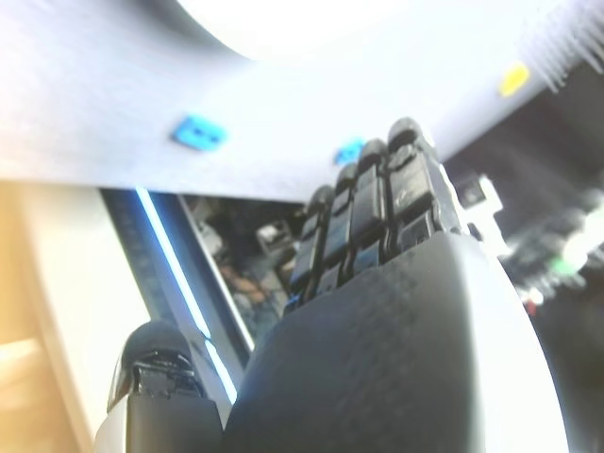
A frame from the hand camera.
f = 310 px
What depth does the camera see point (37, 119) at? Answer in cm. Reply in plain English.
Somewhere near 19.9 cm.

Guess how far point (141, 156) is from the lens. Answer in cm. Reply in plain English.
The depth is 27.3 cm.

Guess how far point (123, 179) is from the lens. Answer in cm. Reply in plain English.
Its depth is about 28.6 cm.

